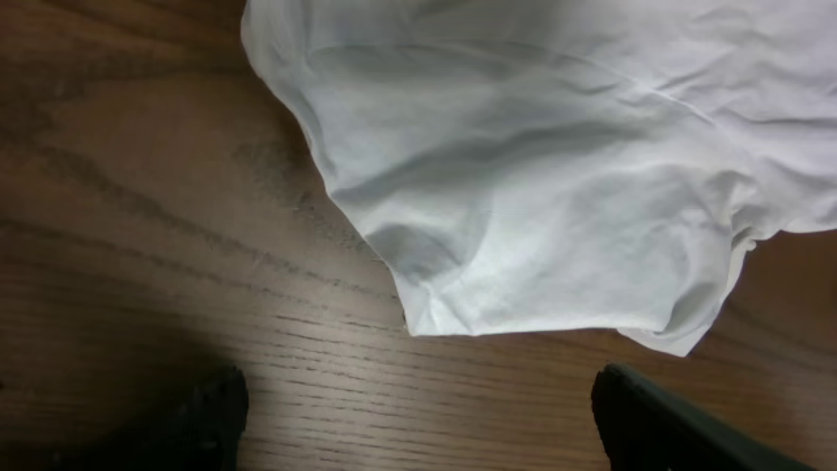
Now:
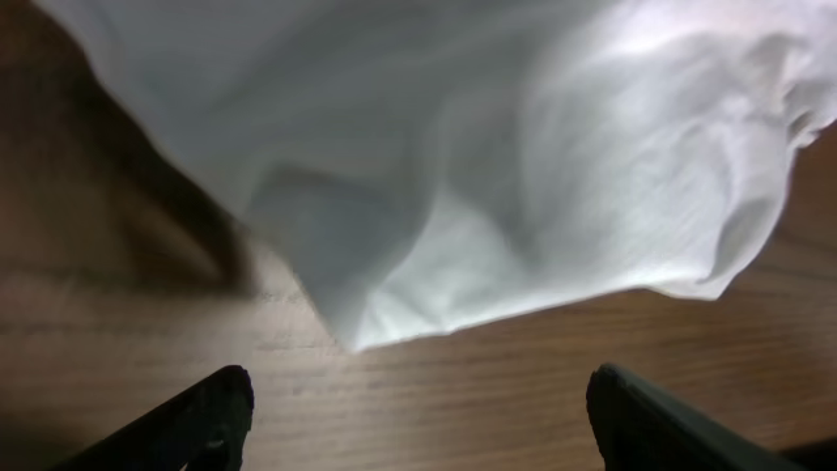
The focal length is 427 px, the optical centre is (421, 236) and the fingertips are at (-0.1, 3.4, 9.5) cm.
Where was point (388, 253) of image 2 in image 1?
[445, 276]
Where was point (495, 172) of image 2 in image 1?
[519, 236]
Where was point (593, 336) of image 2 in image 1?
[581, 366]
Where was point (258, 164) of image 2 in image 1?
[381, 211]
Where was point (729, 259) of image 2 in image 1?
[679, 321]
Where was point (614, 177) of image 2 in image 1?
[598, 250]
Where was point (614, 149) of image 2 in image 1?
[600, 232]
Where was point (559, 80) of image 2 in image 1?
[570, 185]
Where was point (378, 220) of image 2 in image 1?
[443, 255]
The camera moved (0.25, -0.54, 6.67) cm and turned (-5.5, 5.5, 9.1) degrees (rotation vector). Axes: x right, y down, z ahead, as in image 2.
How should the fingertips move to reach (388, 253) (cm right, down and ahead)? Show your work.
In image 1: (445, 276)
Lens distortion: small
With the camera's turn undone = (445, 276) rotated by (5.5, -5.5, -9.1) degrees = (407, 234)
Parallax in x = 407 - 388 = 19 px
Pixels from centre = 407 - 421 = -14 px
Depth = (focal length * move right - pixels from centre * move ahead) / parallax = (427 * 0.25 - (-14) * 6.67) / 19 = (106.75 - (-93.38)) / 19 = 200.13 / 19 = 10.5 cm
Right of the camera = (x - centre x) * depth / focal length = (388 - 421) * 10.5 / 427 = -0.8 cm
Down from the camera = (y - centre y) * depth / focal length = (253 - 236) * 10.5 / 427 = 0.4 cm
Offset = (right, down, depth) - fingertips = (-0.8, 0.4, 10.5) - (-0.1, 3.4, 9.5) = (-0.7, -3.0, 1.0) cm
Would closing now pinch that exact spot? no
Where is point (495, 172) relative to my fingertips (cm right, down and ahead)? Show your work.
In image 1: (519, 236)
Lens distortion: small
With the camera's turn undone = (519, 236) rotated by (5.5, -5.5, -9.1) degrees = (473, 183)
Parallax in x = 473 - 495 = -22 px
Pixels from centre = 473 - 421 = 52 px
Depth = (focal length * move right - pixels from centre * move ahead) / parallax = (427 * 0.25 - 52 * 6.67) / (-22) = (106.75 - 346.84) / (-22) = -240.09 / (-22) = 10.9 cm
Right of the camera = (x - centre x) * depth / focal length = (495 - 421) * 10.9 / 427 = 1.9 cm
Down from the camera = (y - centre y) * depth / focal length = (172 - 236) * 10.9 / 427 = -1.6 cm
Offset = (right, down, depth) - fingertips = (1.9, -1.6, 10.9) - (-0.1, 3.4, 9.5) = (2.0, -5.0, 1.4) cm
Would closing now pinch that exact spot? no
